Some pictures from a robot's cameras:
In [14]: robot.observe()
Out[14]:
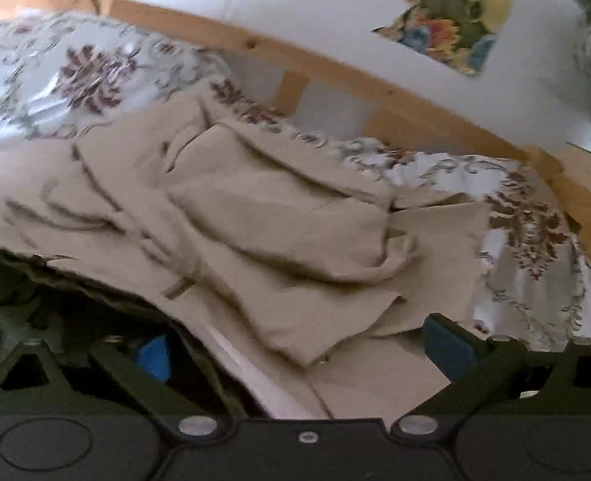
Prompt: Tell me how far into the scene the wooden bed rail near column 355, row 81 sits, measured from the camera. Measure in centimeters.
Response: approximately 65.5 cm

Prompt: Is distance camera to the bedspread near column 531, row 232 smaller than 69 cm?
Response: yes

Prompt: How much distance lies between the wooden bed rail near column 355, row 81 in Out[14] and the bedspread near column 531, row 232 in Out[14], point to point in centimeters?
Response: approximately 41.7 cm

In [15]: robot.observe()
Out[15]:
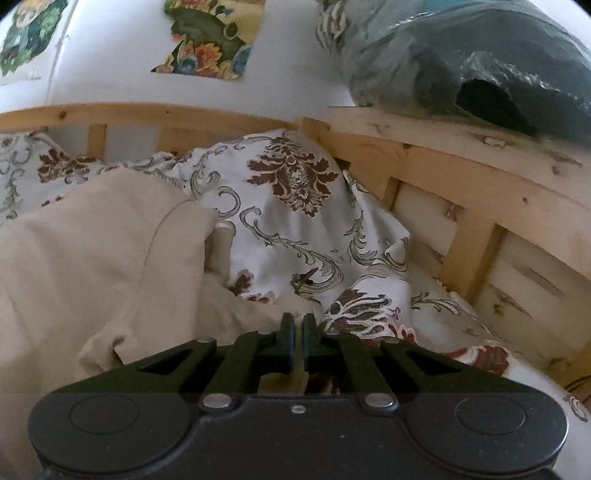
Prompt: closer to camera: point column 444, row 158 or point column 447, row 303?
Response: point column 447, row 303

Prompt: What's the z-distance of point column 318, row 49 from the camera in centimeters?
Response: approximately 59.5 cm

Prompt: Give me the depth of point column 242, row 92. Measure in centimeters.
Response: approximately 60.0 cm

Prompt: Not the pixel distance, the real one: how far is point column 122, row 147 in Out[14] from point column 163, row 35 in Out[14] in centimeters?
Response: approximately 36.4 cm

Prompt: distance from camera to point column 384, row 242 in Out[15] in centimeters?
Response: approximately 31.9 cm

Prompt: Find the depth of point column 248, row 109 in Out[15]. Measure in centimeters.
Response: approximately 62.3 cm

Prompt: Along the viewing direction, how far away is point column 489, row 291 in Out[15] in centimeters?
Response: approximately 24.8 cm

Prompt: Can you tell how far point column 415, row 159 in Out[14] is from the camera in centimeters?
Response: approximately 58.5 cm

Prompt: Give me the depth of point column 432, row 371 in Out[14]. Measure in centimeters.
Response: approximately 27.1 cm

